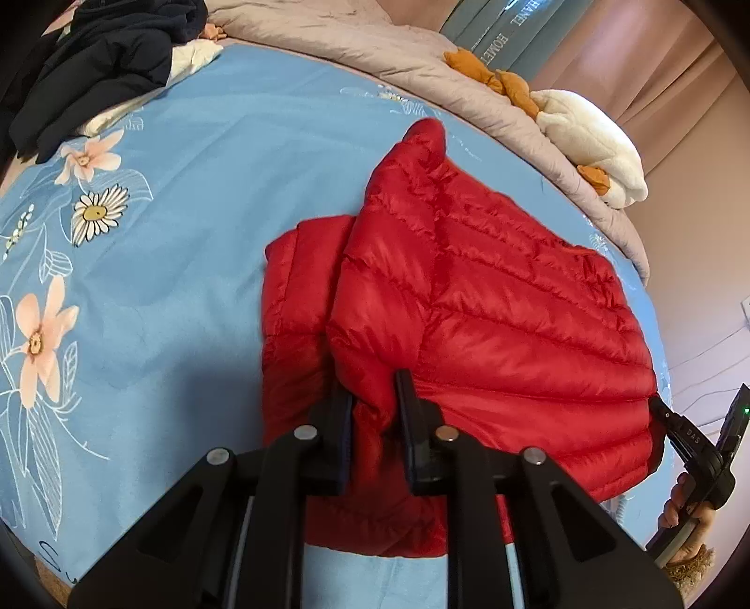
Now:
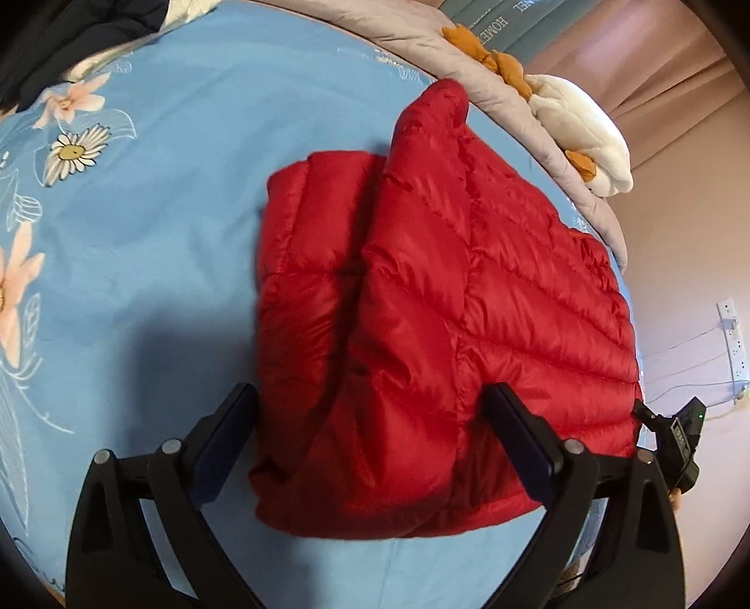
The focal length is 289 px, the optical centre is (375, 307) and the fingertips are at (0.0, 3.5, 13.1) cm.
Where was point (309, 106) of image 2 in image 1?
[311, 157]
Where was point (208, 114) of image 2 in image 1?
[216, 174]
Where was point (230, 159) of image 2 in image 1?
[239, 220]
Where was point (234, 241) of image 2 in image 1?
[245, 300]
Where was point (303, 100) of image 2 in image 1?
[306, 151]
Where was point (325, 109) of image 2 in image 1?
[326, 160]
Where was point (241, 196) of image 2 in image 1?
[250, 256]
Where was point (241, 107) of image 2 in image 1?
[246, 165]
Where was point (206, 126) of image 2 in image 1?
[215, 187]
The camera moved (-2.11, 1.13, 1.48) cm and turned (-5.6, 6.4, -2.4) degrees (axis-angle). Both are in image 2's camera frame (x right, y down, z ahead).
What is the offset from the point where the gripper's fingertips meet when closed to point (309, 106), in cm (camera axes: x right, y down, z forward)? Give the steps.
In image 1: (311, 157)
Lens distortion: too large to triangulate
Depth by eye ~ 20.8 cm
Right of the camera ~ -6.0 cm
Down from the camera ~ -18.0 cm
From the fingertips = (right, down, depth) - fingertips = (-6.0, -18.0, 20.8) - (0.0, 3.5, 13.1) = (-6.0, -21.5, 7.7) cm
If I closed now, would that point be between the fingertips? no
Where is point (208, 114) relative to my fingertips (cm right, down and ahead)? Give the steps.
In image 1: (216, 174)
Lens distortion: too large to triangulate
Depth by eye ~ 15.3 cm
Right of the camera ~ -12.6 cm
Down from the camera ~ -14.6 cm
From the fingertips = (right, down, depth) - fingertips = (-12.6, -14.6, 15.3) - (0.0, 3.5, 13.1) = (-12.6, -18.1, 2.2) cm
If I closed now, would that point be between the fingertips? no
